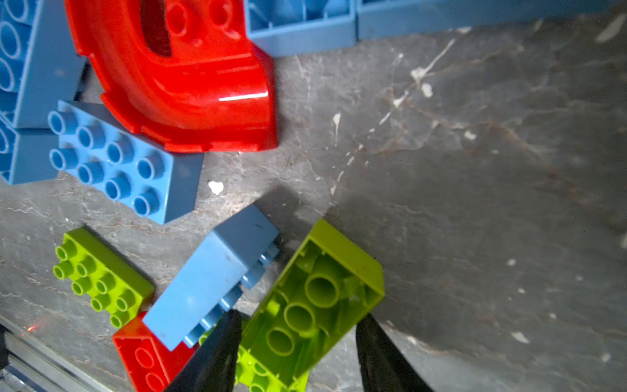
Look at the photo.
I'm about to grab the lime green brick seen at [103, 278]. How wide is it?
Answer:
Probably around 0.031 m.
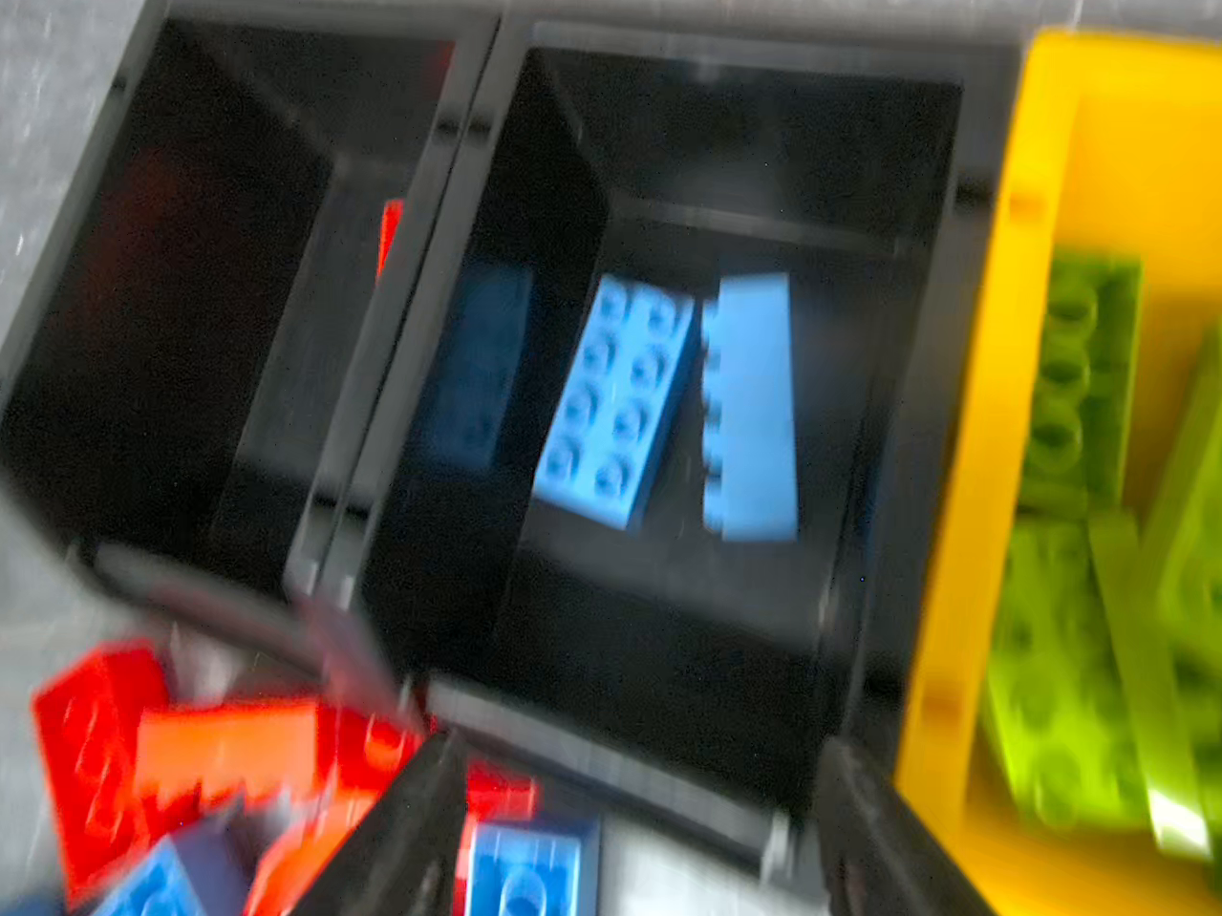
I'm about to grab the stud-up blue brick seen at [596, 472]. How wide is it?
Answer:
Probably around 0.033 m.
